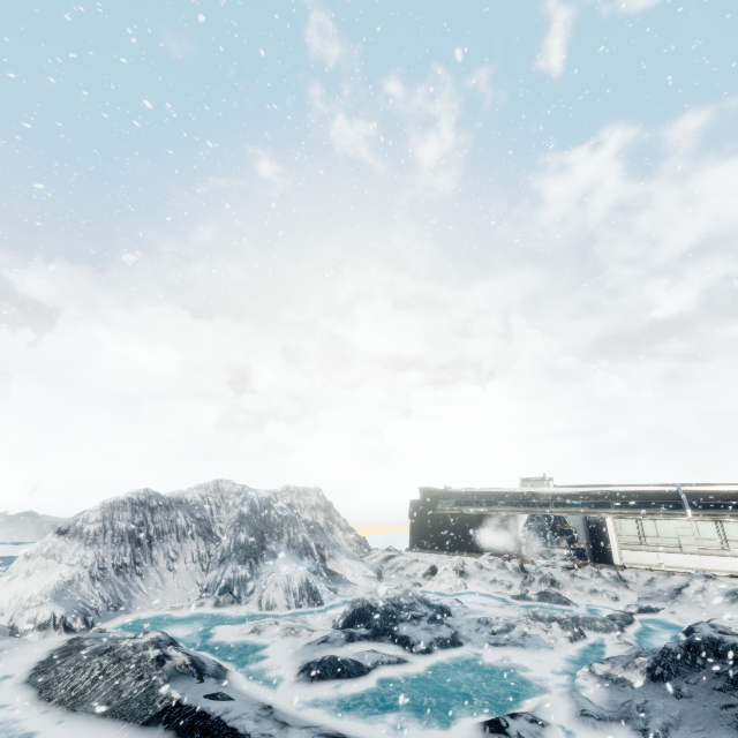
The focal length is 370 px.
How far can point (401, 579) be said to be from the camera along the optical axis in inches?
873

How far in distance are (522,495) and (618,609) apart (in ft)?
36.5

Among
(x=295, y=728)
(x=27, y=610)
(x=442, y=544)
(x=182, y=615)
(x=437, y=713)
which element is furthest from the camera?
(x=442, y=544)

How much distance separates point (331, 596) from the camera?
18.5 meters

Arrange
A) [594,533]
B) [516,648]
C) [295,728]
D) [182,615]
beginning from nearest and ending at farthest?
[295,728] < [516,648] < [182,615] < [594,533]

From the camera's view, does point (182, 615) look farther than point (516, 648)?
Yes

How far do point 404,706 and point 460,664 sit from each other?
3.08 metres

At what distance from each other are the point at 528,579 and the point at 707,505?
610 inches

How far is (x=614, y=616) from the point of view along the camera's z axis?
50.7ft

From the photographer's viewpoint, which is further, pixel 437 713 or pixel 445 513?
pixel 445 513

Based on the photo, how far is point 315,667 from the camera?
10.4m

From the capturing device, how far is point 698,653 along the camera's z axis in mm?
9336

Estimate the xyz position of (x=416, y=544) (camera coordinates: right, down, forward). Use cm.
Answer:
(381, 1399, 2936)

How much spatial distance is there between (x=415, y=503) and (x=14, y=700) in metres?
25.8

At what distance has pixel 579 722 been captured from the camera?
824cm

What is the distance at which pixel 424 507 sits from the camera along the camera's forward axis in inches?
1196

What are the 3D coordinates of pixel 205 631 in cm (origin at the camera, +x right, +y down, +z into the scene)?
(-628, 1010, 1421)

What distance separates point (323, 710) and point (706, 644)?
9793mm

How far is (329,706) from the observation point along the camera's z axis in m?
9.26

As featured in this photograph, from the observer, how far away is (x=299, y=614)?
54.1 feet

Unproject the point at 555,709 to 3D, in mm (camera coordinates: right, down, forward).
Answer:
(4483, 8203, 8883)

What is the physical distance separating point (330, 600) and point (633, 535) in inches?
715
